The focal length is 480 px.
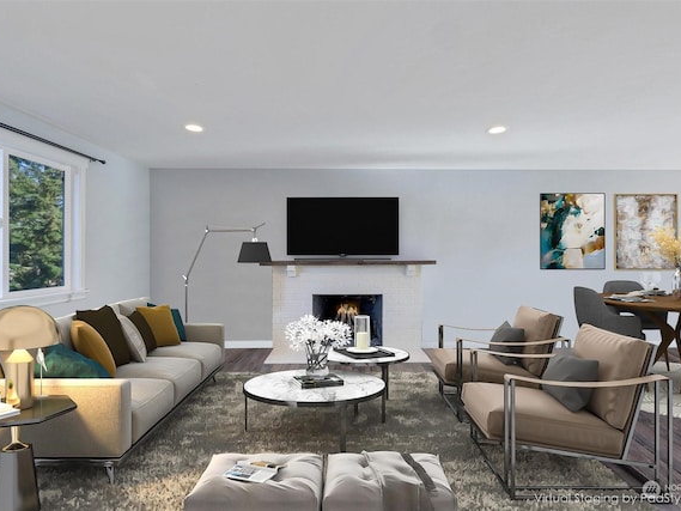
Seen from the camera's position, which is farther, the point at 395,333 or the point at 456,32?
the point at 395,333

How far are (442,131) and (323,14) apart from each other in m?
2.37

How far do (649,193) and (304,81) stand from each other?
5.55 m

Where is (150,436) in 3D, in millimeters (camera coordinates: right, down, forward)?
(-1167, 1109, 2969)

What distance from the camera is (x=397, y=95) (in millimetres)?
3482

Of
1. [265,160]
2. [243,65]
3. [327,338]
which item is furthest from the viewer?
[265,160]

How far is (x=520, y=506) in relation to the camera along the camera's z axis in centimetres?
233

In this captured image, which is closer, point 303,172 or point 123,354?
point 123,354

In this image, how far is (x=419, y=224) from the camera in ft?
21.4

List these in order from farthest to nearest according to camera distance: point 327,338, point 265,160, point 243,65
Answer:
point 265,160, point 327,338, point 243,65

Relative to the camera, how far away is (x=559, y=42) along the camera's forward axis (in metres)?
2.62

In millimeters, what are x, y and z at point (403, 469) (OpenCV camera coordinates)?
(268, 904, 2025)

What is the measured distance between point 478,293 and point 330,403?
13.5 ft

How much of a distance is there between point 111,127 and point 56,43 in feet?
6.09

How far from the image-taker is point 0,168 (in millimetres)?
3938

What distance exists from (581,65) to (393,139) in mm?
2102

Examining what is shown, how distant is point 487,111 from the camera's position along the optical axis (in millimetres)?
3881

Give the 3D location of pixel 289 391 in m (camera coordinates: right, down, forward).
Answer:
(-0.34, 0.90, 3.16)

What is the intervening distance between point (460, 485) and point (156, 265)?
204 inches

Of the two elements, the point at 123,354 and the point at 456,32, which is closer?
the point at 456,32

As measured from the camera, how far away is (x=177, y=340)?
4482mm

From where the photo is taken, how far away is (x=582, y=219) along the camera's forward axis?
21.3 feet

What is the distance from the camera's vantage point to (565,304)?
21.5 ft
